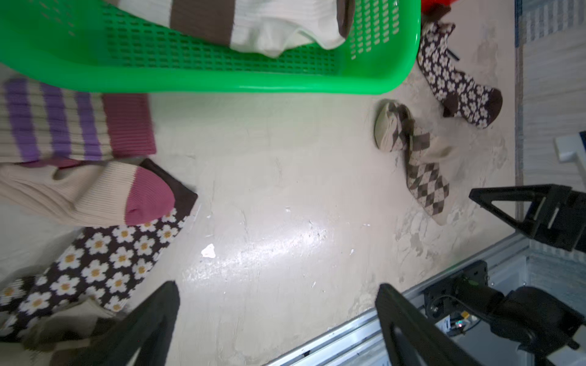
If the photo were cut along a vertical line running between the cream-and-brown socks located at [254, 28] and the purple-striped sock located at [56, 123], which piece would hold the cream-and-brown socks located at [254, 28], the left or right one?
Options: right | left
right

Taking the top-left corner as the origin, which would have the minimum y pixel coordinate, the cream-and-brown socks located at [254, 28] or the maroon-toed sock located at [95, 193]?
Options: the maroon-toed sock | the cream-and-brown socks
the cream-and-brown socks

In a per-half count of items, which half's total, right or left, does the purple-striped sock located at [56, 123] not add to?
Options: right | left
right

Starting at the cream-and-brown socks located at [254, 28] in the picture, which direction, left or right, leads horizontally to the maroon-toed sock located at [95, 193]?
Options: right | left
left

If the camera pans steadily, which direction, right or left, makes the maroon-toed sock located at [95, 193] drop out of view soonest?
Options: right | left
right

